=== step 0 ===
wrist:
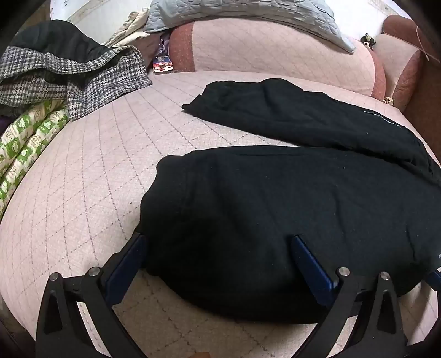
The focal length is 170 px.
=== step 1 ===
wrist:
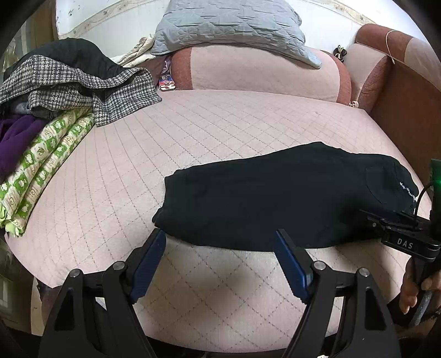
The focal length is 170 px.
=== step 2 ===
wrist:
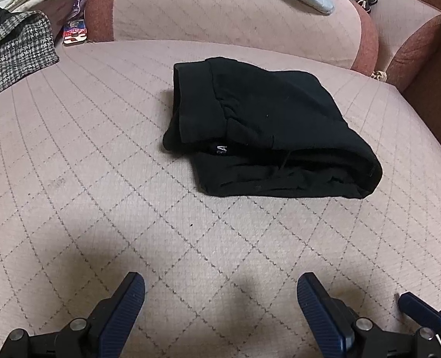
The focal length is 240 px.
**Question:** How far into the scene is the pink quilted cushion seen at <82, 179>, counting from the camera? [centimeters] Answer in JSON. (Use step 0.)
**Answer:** {"result_cm": 17.5}

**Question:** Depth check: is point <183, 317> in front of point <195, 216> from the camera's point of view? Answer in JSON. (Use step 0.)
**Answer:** {"result": true}

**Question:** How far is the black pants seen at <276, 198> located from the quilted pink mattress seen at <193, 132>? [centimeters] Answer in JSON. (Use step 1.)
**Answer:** {"result_cm": 23.6}

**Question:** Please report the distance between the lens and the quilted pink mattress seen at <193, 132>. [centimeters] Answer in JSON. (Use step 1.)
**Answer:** {"result_cm": 36.7}

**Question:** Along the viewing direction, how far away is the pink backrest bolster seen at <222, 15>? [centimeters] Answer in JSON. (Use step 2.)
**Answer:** {"result_cm": 46.5}

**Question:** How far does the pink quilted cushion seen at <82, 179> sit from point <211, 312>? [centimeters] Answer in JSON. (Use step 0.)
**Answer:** {"result_cm": 21.9}

